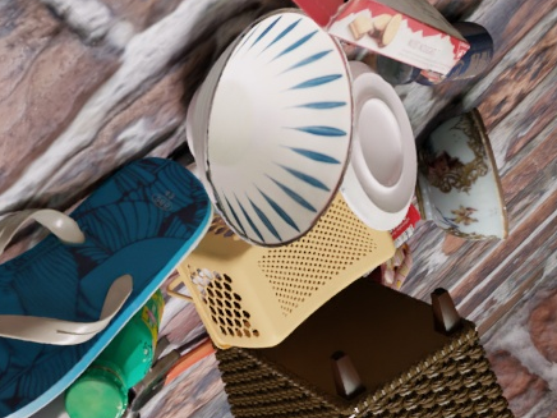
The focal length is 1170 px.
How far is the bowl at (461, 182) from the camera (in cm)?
138.6
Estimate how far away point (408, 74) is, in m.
1.093
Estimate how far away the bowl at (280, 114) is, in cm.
88.7
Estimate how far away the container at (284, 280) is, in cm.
110.9
